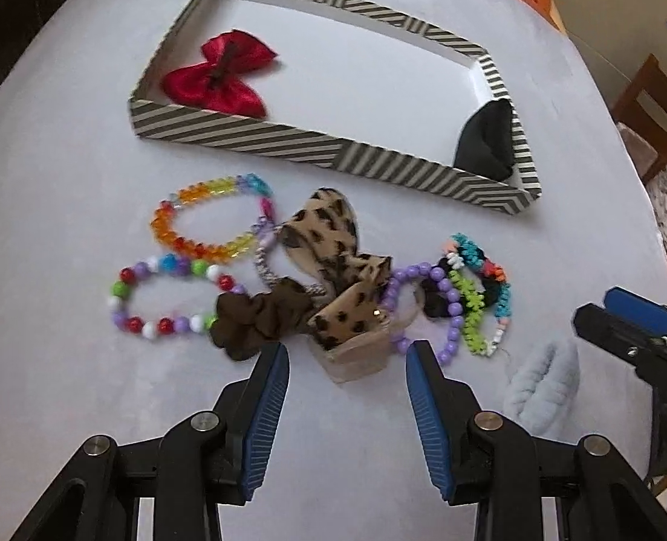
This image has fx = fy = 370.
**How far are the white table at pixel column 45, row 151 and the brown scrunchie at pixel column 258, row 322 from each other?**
About 20.2cm

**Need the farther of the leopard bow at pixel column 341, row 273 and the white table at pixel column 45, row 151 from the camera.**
The white table

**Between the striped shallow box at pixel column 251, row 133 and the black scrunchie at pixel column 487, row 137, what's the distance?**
About 19.4cm

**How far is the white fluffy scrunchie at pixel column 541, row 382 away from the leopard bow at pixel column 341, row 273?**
About 16.7cm

